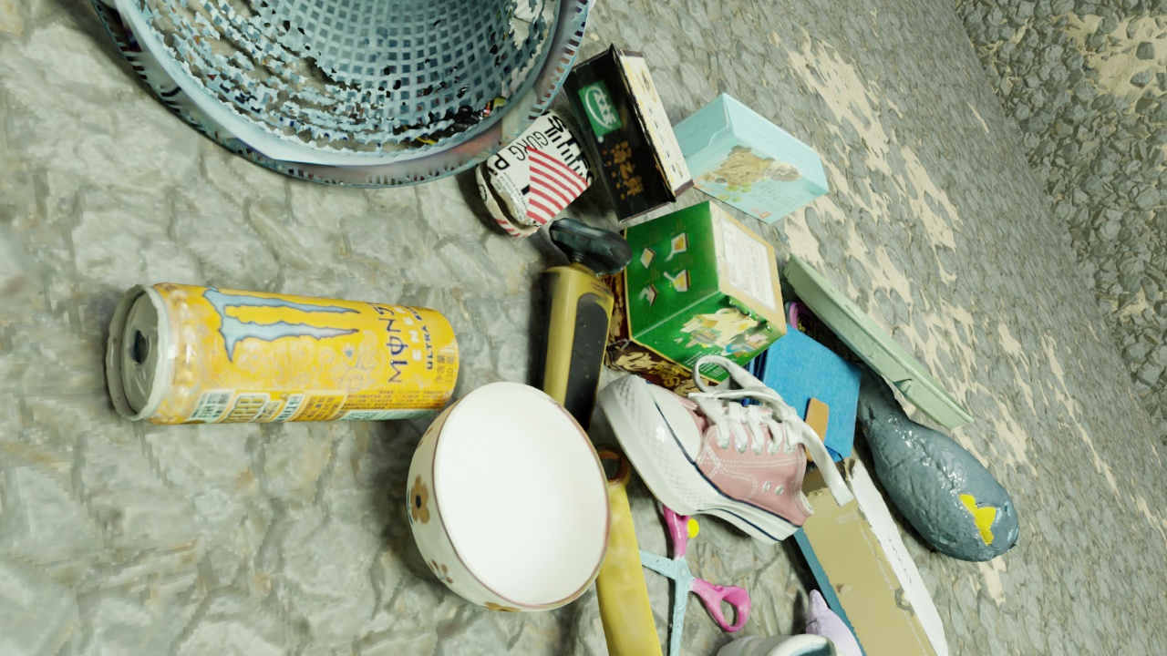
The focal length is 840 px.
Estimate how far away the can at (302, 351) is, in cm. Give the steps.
Opposite edges: (106, 351), (458, 351)
Actual size across the line of sight: about 16.0 cm
Apparent size = 458 - 106 = 352 px
Distance = focal length * actual size / apparent size = 840 * 16.0 / 352 = 38.2 cm
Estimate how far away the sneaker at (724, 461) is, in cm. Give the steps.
Opposite edges: (695, 362), (795, 532)
Actual size across the line of sight: about 13.0 cm
Apparent size = sqrt((795 - 695)^2 + (532 - 362)^2) = 197 px
Distance = focal length * actual size / apparent size = 840 * 13.0 / 197 = 55.4 cm
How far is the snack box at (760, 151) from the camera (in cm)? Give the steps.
Opposite edges: (681, 120), (808, 202)
Actual size across the line of sight: about 14.7 cm
Apparent size = sqrt((808 - 681)^2 + (202 - 120)^2) = 151 px
Distance = focal length * actual size / apparent size = 840 * 14.7 / 151 = 81.8 cm
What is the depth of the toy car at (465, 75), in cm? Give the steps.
Opposite edges: (456, 0), (456, 143)
Actual size across the line of sight: about 9.5 cm
Apparent size = 143 - 0 = 143 px
Distance = focal length * actual size / apparent size = 840 * 9.5 / 143 = 55.8 cm
